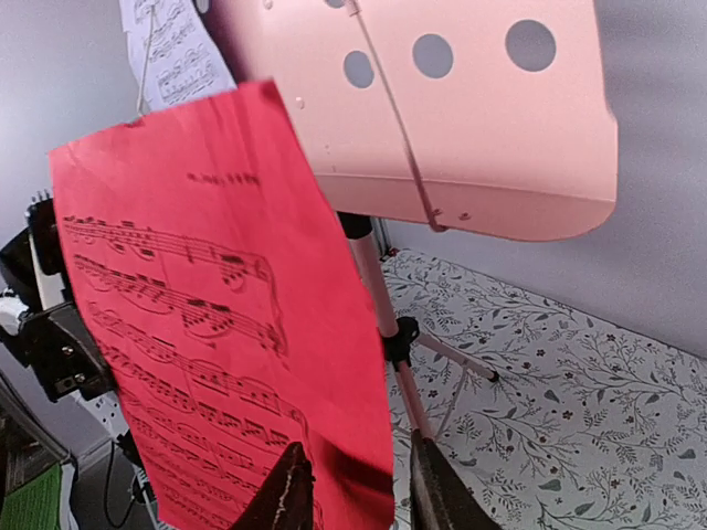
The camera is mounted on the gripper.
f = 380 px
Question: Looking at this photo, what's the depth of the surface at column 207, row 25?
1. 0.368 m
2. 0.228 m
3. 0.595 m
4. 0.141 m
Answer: 2.

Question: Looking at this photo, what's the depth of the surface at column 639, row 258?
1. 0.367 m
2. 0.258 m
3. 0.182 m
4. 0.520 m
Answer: 4.

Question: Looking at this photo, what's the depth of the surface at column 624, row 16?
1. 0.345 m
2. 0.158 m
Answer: 1.

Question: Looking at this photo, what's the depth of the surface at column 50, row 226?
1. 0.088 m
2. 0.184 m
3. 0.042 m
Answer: 2.

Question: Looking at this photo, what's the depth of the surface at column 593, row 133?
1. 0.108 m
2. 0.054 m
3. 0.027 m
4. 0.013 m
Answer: 1.

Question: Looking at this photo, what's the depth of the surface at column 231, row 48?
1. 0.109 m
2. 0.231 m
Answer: 2.

